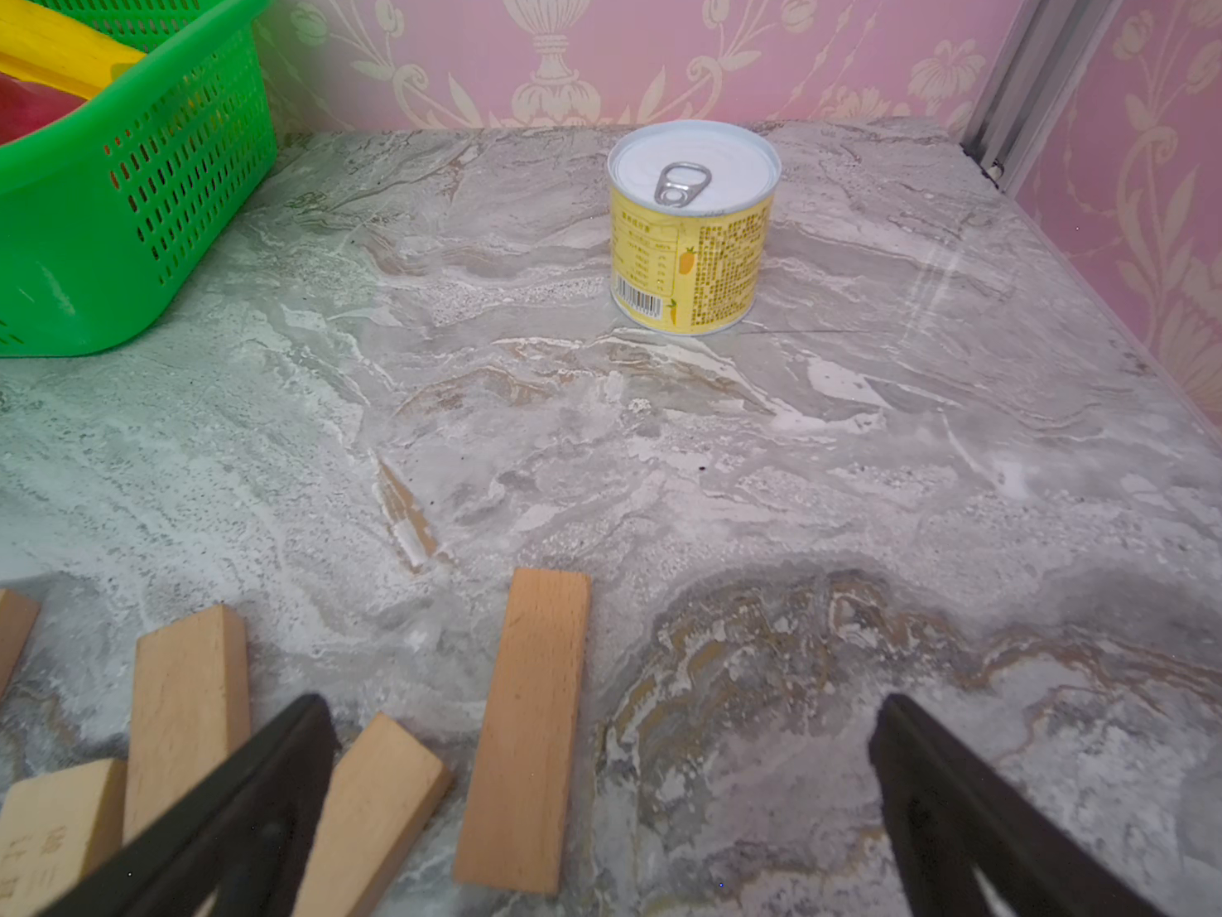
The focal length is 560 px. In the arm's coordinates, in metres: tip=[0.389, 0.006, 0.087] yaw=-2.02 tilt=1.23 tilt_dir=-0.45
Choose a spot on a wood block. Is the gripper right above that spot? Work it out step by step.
Wood block: at (515, 815)
Where the gripper would land: (601, 818)
Offset right in the image ≈ -0.021 m
Offset up in the image ≈ -0.001 m
Image right, in the arm's axes = (cos(yaw), sin(yaw)) = (cos(-2.02), sin(-2.02)) = (-0.434, -0.901)
Image up, in the arm's axes = (-sin(yaw), cos(yaw)) = (0.901, -0.434)
Move = offset right × image right + offset up × image up = -0.021 × (-0.434, -0.901) + (-0.001) × (0.901, -0.434) = (0.008, 0.019) m
Goal = tip + move = (0.389, 0.006) + (0.008, 0.019) = (0.397, 0.025) m
Length of the move = √(0.008² + 0.019²) = 0.021 m
Lined up (within 0.02 m)? 0.021 ≥ 0.02, so no
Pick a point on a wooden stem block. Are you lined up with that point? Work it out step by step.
Wooden stem block: at (190, 677)
Where the gripper would land: (601, 818)
Offset right in the image ≈ -0.117 m
Offset up in the image ≈ 0.029 m
Image right, in the arm's axes = (cos(yaw), sin(yaw)) = (cos(-2.02), sin(-2.02)) = (-0.434, -0.901)
Image up, in the arm's axes = (-sin(yaw), cos(yaw)) = (0.901, -0.434)
Move = offset right × image right + offset up × image up = -0.117 × (-0.434, -0.901) + 0.029 × (0.901, -0.434) = (0.077, 0.093) m
Goal = tip + move = (0.389, 0.006) + (0.077, 0.093) = (0.466, 0.099) m
Length of the move = √(0.077² + 0.093²) = 0.121 m
Lined up (within 0.02 m)? 0.121 ≥ 0.02, so no
